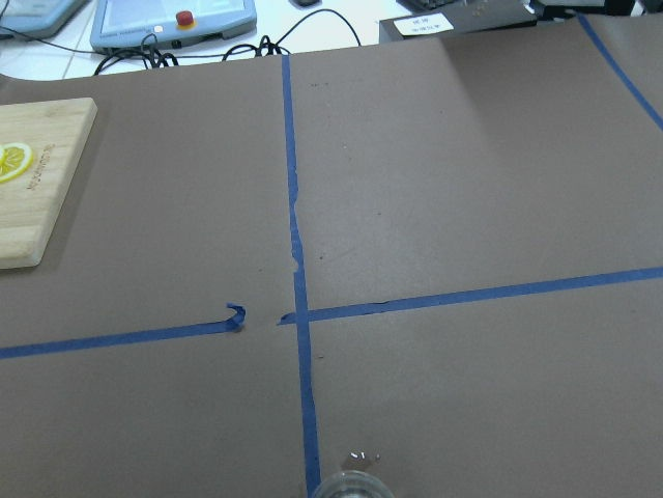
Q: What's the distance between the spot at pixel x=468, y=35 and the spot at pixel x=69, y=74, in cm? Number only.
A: 66.5
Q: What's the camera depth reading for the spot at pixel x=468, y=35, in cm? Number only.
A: 64.1
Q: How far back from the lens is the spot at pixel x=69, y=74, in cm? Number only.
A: 82.9
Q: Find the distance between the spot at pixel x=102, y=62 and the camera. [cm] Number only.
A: 83.0
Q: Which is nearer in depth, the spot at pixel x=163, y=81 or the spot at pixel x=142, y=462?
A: spot at pixel x=142, y=462
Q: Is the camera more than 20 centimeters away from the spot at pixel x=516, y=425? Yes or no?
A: yes
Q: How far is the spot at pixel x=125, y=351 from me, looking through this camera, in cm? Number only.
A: 38.2
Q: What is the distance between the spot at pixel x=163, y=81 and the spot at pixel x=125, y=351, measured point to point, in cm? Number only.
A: 38.0
